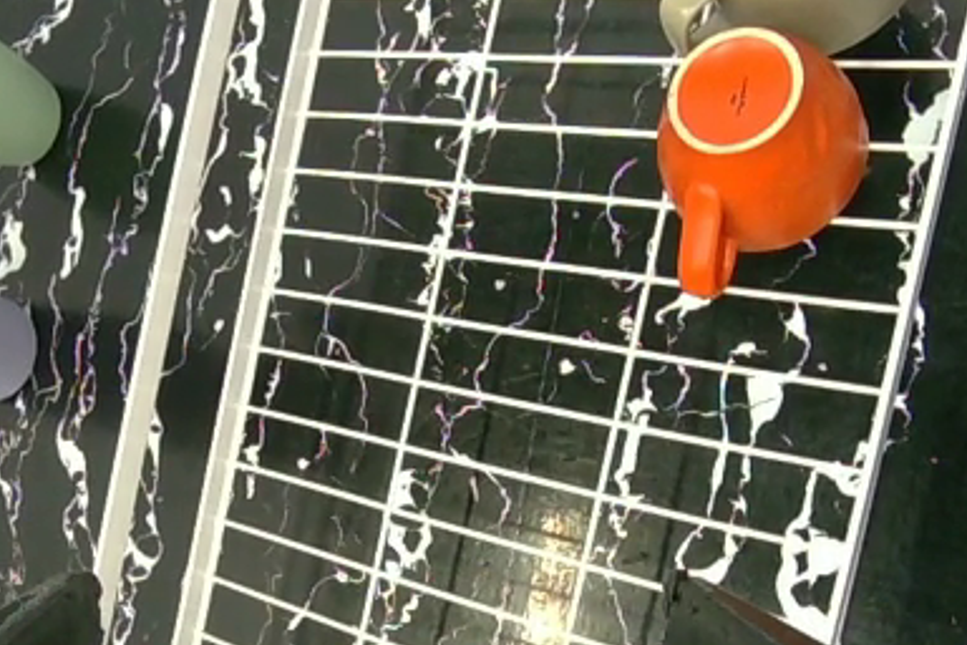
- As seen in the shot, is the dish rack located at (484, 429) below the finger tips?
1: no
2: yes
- 1
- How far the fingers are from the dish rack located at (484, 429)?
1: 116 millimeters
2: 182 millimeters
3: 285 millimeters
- 3
